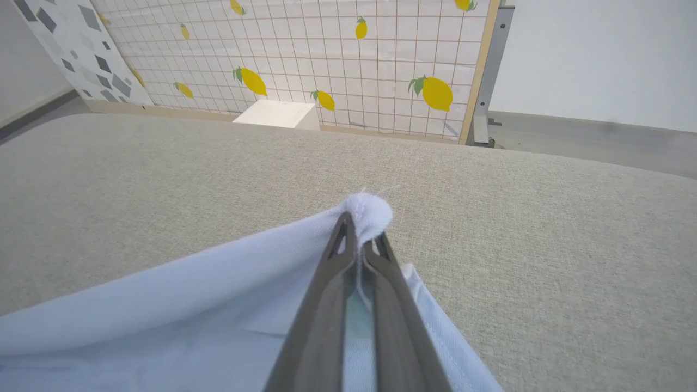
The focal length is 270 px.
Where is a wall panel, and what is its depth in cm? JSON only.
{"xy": [348, 60], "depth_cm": 69.4}
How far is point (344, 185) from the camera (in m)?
0.26
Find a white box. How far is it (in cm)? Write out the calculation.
Position in the image: (275, 115)
Edge pixels: (245, 111), (317, 117)
Span in the image = sqrt((317 - 245)**2 + (117 - 111)**2) = 72 px
Actual span ~ 23.2 cm
Distance = focal length * actual span / span in the image = 270 * 23.2 / 72 = 87.0 cm
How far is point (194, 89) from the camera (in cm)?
95.7
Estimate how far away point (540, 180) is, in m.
0.25
